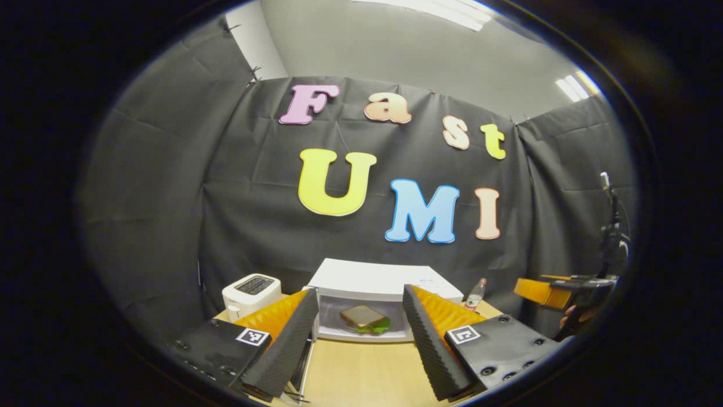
distance camera the sandwich @ 365,319
Measure in inches. Answer: Around 20.8 inches
What is the distance between the camera and pixel 263,224? Measure in inches. Answer: Around 28.5 inches
How far is the open microwave @ 380,283 located from the sandwich @ 365,319? Measure in inches. Answer: Around 8.1 inches
